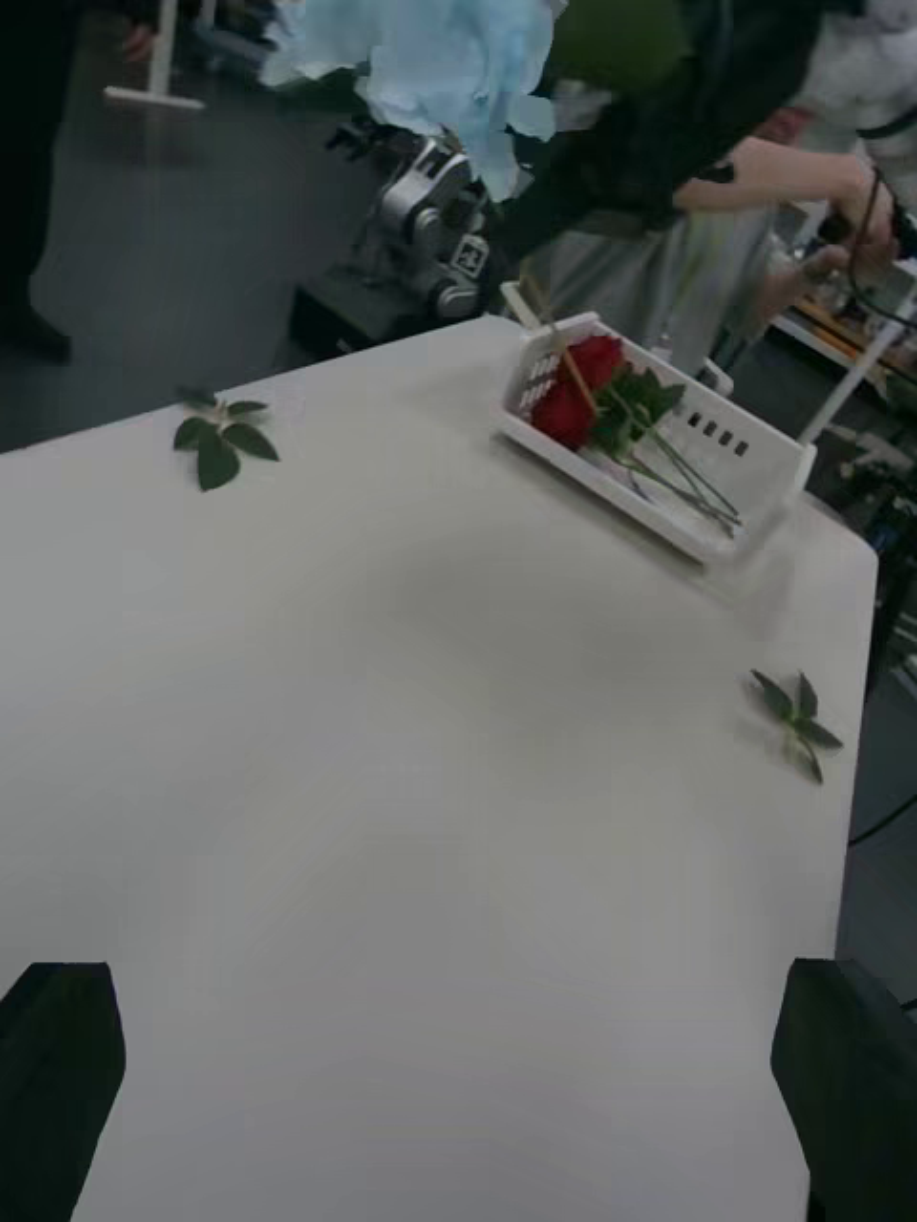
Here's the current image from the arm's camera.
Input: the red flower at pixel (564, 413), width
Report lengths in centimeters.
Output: 7.0
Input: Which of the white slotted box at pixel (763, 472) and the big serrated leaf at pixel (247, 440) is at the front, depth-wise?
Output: big serrated leaf
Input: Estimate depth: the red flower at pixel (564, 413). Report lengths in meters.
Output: 0.914
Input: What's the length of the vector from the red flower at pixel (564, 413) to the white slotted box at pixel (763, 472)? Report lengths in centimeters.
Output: 31.2
